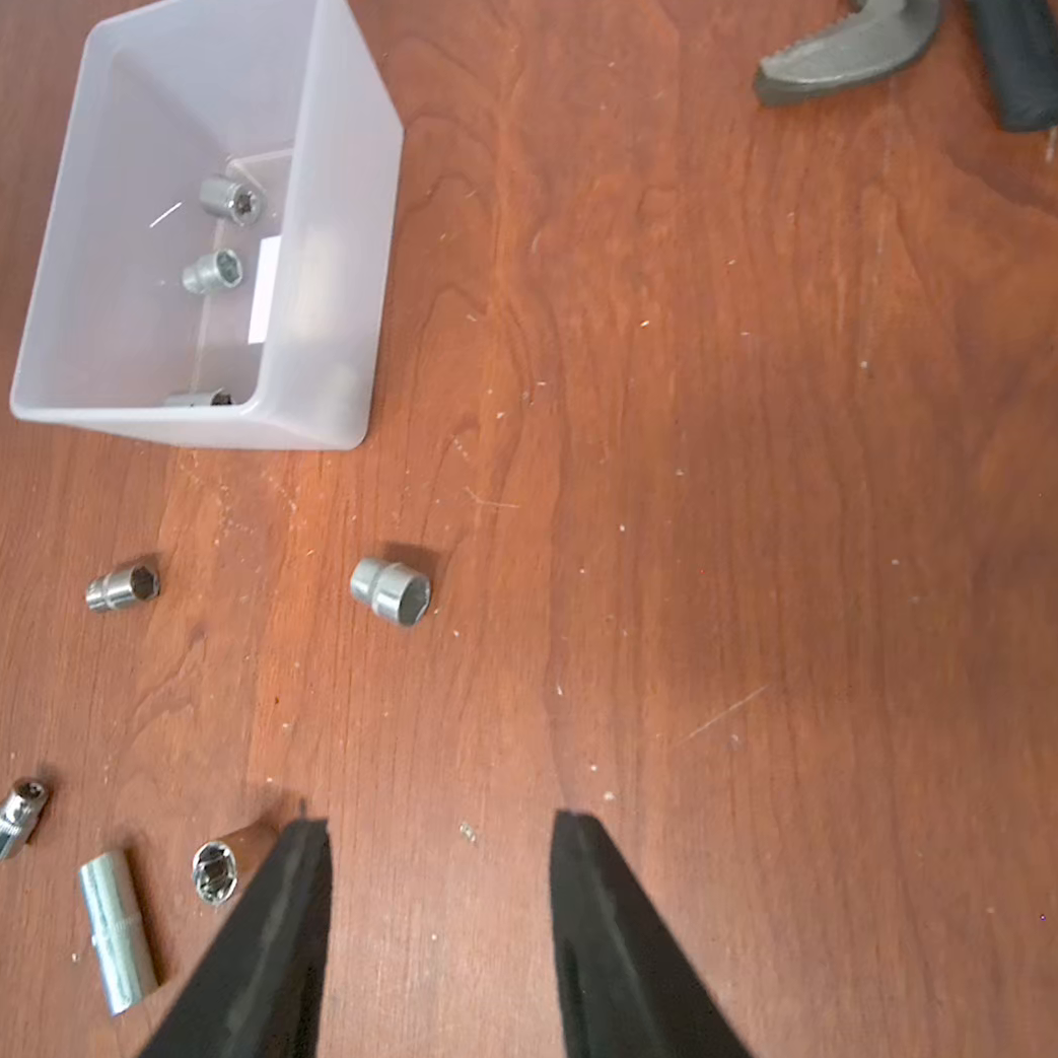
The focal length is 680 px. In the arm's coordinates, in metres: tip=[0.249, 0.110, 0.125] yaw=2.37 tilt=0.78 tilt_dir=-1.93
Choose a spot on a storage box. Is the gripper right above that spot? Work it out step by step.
Storage box: pixel (230, 79)
Spot straight below the gripper: (601, 749)
Gap right in the image ≈ -0.131 m
Gap up in the image ≈ 0.235 m
Image right, in the arm's axes = (cos(yaw), sin(yaw)) = (cos(2.37), sin(2.37)) = (-0.717, 0.697)
Image up, in the arm's axes = (-sin(yaw), cos(yaw)) = (-0.697, -0.717)
Move = gap right * image right + gap up * image up = -0.131 * (-0.717, 0.697) + 0.235 * (-0.697, -0.717) = (-0.070, -0.260) m
Target = tip + move = (0.249, 0.110) + (-0.070, -0.260) = (0.179, -0.150) m
Distance to move = sqrt((-0.070)^2 + (-0.260)^2) = 0.269 m
Lined up (within 0.02 m)? 0.269 >= 0.02, so no
